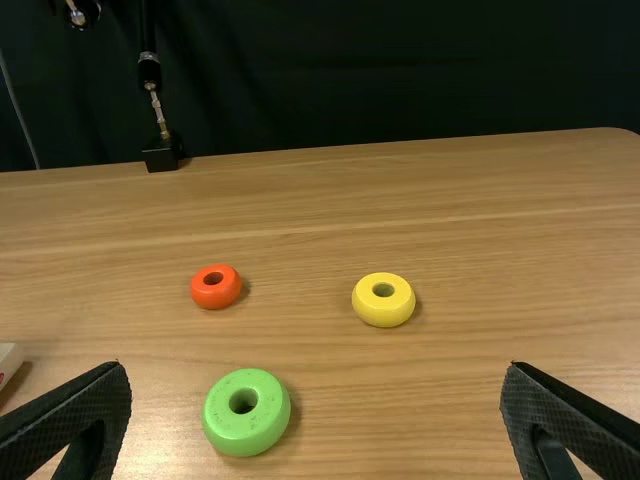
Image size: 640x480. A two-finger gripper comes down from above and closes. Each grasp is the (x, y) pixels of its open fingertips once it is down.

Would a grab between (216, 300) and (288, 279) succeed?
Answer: No

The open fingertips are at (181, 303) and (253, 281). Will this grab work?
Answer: Yes

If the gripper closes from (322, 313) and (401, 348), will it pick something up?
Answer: No

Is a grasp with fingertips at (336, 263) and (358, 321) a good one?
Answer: No

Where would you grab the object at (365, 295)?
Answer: [[338, 303], [427, 309]]

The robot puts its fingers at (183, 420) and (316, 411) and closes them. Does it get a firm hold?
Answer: Yes

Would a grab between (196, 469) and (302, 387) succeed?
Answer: Yes

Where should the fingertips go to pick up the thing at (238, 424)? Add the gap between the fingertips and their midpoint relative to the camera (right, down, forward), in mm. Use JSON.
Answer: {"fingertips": [[189, 442], [304, 394]], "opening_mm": 75, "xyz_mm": [-40, 110, 240]}

